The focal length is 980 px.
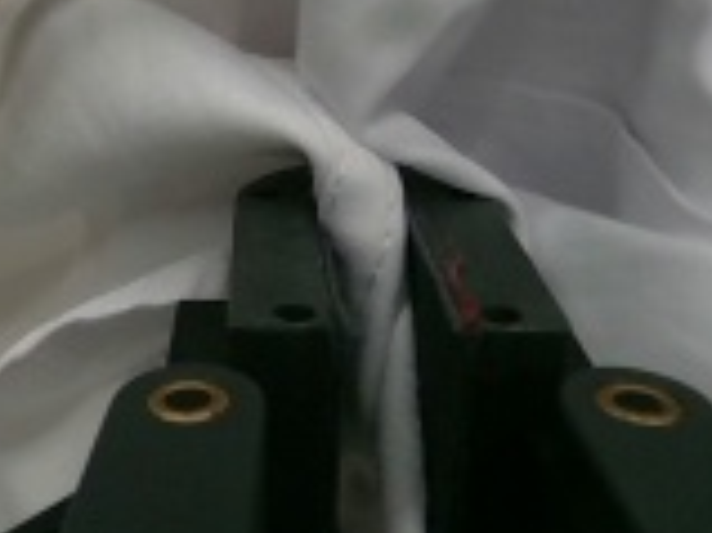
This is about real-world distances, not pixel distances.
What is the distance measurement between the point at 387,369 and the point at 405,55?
35 millimetres

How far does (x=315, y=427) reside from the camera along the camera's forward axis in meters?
0.079

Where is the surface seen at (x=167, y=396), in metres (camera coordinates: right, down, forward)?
(-0.014, 0.010, 0.072)

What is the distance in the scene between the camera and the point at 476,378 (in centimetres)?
7.8

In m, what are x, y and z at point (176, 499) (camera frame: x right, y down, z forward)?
(-0.011, 0.015, 0.061)

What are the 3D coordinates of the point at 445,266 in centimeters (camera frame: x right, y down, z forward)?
(0.8, 0.0, 8.8)

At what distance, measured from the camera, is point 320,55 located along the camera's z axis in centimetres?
10.6

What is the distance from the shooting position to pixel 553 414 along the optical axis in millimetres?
76

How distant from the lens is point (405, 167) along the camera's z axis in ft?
0.346

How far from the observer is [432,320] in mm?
85

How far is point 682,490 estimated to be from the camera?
0.215 feet

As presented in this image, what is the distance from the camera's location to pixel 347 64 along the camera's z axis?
10.6 cm

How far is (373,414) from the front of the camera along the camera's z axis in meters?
0.089

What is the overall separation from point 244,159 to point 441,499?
44 millimetres
